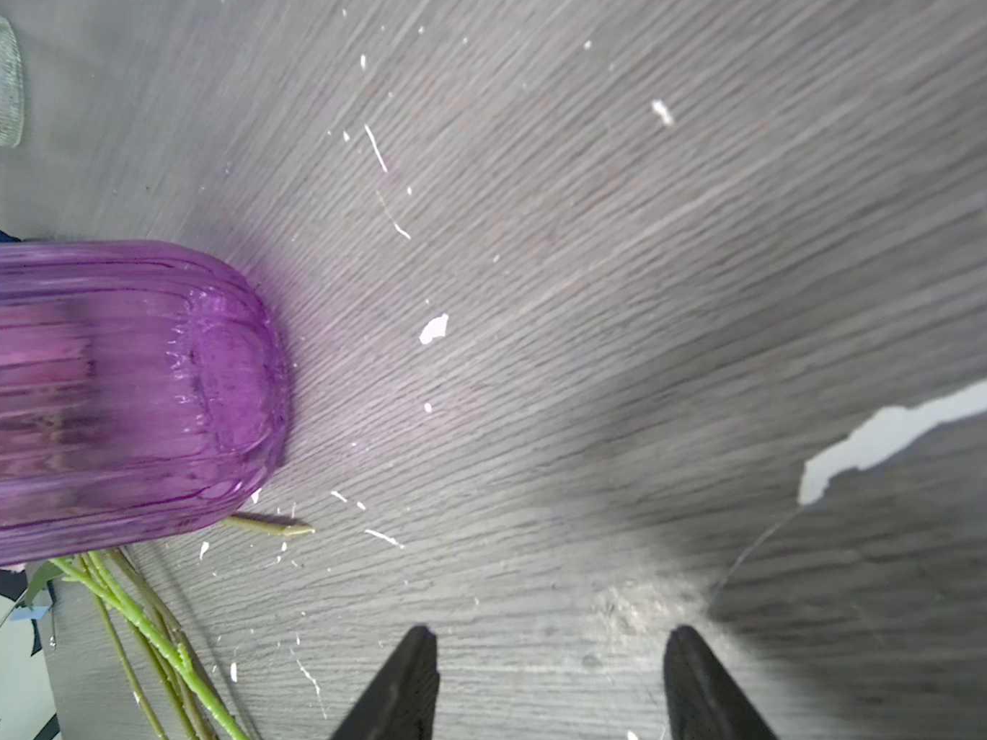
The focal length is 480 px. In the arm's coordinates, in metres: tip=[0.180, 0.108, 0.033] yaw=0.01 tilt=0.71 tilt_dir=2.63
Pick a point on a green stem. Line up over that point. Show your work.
Green stem: pixel (125, 607)
Where the gripper would land: (617, 582)
Gap right in the picture ≈ -0.294 m
Gap up in the picture ≈ -0.098 m
Picture right, in the arm's axes = (cos(yaw), sin(yaw)) = (cos(0.01), sin(0.01)) = (1.000, 0.010)
Picture up, in the arm's axes = (-sin(yaw), cos(yaw)) = (-0.010, 1.000)
Move = gap right × picture right + gap up × picture up = -0.294 × (1.000, 0.010) + (-0.098) × (-0.010, 1.000) = (-0.293, -0.101) m
Goal = tip + move = (0.180, 0.108) + (-0.293, -0.101) = (-0.113, 0.007) m
Distance to move = √((-0.293)² + (-0.101)²) = 0.310 m
Already lined up (within 0.02 m)? 0.310 ≥ 0.02, so no
